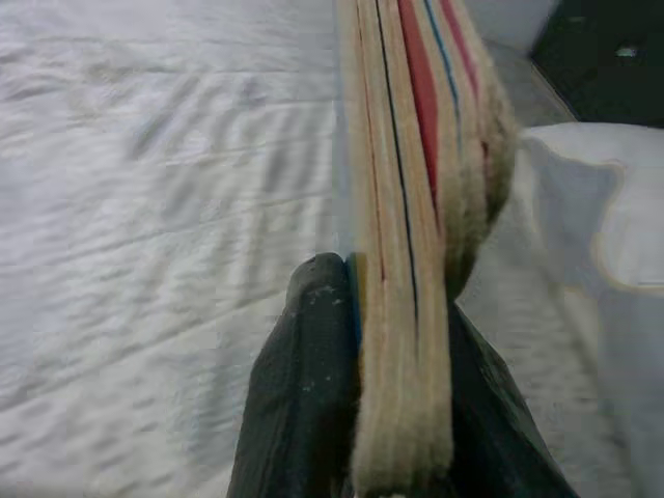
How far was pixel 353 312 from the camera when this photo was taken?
68mm

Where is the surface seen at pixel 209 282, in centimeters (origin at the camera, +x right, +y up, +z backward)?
(-10.4, -2.8, -35.2)

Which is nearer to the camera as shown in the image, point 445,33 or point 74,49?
point 445,33

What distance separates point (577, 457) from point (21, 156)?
1.840 ft

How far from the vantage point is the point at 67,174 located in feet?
1.28

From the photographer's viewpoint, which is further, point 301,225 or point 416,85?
point 301,225

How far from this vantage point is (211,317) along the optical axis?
1.082 feet

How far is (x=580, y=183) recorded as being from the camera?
501mm

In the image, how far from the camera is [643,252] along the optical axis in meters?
0.39

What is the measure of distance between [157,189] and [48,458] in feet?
0.82

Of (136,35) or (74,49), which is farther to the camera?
(136,35)

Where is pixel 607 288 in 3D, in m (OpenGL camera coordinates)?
(0.266, -0.039, -0.406)

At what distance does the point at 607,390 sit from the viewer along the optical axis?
376mm

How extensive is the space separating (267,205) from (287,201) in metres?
0.03

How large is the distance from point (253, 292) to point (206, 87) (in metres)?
0.36

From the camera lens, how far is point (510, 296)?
18.52 inches

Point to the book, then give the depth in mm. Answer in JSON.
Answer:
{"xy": [415, 208], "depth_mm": 66}

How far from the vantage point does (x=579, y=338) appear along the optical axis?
17.10 inches
